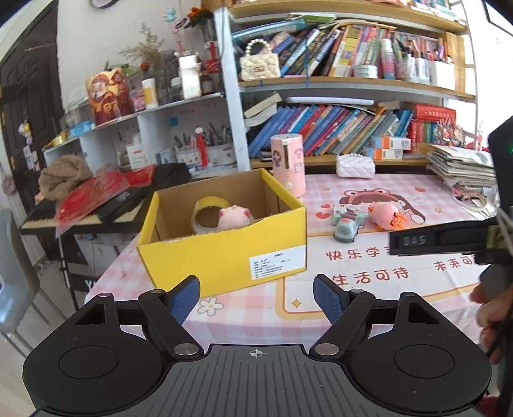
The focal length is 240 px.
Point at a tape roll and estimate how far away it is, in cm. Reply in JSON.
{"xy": [204, 209], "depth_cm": 50.0}
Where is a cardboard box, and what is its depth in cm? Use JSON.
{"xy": [264, 251], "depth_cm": 34.0}
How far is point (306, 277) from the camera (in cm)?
36.9
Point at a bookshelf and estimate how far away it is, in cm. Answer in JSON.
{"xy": [294, 81], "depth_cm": 66.8}
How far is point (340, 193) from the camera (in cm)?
62.6
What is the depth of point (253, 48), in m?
0.630
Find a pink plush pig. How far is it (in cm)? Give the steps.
Position in the image: (232, 217)
Edge pixels: (219, 219), (251, 214)
Size in the image = √((251 − 219)² + (219 − 214)²) = 32 px
Actual size ≈ 5.4 cm
Depth = focal length × actual size ÷ size in the image = 240 × 5.4 ÷ 32 = 40.5 cm
